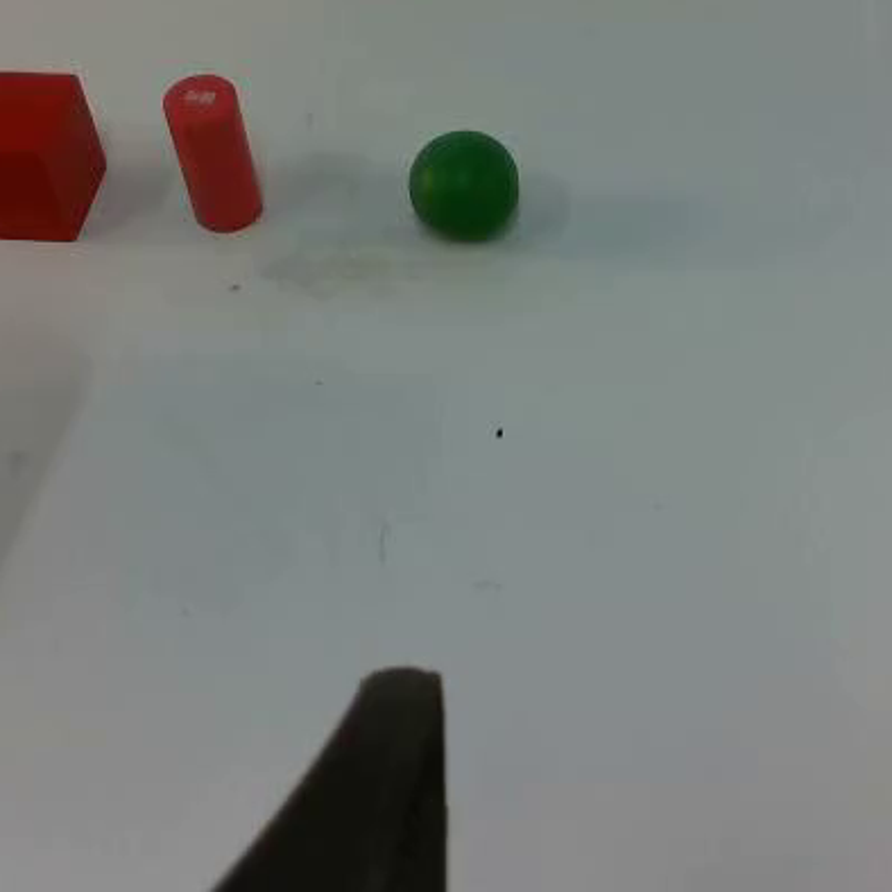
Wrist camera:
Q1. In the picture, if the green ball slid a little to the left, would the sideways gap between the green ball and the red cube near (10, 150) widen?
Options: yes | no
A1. no

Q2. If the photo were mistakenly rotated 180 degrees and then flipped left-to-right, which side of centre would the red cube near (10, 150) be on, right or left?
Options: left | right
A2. left

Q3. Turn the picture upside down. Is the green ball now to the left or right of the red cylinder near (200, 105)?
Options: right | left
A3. left

